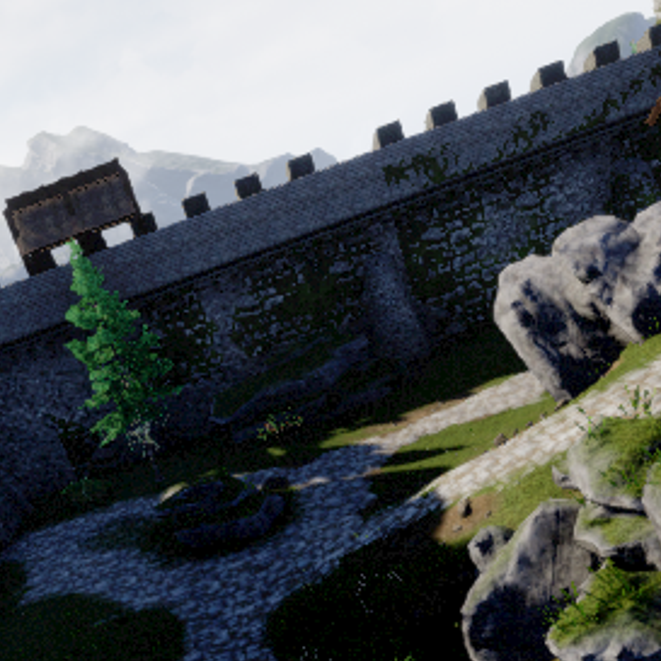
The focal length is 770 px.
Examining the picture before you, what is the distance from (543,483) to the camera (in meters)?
16.8

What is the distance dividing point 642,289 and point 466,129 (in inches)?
888

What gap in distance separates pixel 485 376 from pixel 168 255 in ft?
53.5

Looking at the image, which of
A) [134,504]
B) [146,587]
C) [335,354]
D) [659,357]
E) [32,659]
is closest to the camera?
[659,357]

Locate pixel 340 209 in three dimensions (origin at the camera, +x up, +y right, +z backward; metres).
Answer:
(5.58, 0.16, -40.59)

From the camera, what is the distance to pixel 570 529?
14.5 m

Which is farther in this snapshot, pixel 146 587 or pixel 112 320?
pixel 112 320

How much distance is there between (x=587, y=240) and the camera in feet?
72.1

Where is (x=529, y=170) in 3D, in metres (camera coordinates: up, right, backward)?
(7.41, 9.48, -42.87)

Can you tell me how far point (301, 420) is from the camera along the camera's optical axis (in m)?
33.2

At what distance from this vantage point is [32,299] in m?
37.9

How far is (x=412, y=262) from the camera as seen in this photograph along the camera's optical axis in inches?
1662

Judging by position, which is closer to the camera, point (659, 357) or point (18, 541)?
point (659, 357)

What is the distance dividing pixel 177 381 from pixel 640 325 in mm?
25318

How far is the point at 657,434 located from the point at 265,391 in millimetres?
23683

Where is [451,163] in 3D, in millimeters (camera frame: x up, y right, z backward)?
(7655, 5518, -41476)

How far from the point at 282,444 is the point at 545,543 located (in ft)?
65.5

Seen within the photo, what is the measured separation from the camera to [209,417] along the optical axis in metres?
37.3

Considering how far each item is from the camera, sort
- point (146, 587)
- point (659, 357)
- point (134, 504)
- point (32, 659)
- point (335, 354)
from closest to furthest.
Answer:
point (659, 357) < point (32, 659) < point (146, 587) < point (134, 504) < point (335, 354)

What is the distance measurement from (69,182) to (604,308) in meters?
28.3

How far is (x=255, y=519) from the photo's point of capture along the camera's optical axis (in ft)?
79.0

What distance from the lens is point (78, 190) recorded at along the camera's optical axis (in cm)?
3973

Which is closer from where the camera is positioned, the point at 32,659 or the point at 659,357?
the point at 659,357
